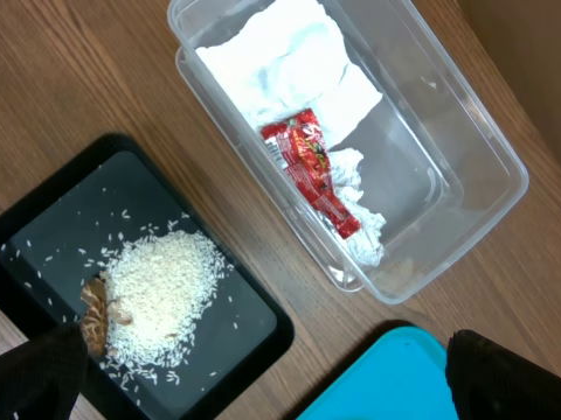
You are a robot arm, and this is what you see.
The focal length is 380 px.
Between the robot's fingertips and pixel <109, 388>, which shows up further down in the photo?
pixel <109, 388>
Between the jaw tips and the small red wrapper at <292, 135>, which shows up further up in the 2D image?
the small red wrapper at <292, 135>
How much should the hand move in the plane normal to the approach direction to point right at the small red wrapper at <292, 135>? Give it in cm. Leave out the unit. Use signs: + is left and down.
(-2.3, 2.7)
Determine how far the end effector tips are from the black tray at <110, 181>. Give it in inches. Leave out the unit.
13.1
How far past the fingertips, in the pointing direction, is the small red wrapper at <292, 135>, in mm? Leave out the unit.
304
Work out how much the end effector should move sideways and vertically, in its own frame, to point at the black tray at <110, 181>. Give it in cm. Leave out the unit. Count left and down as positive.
(16.0, 6.8)
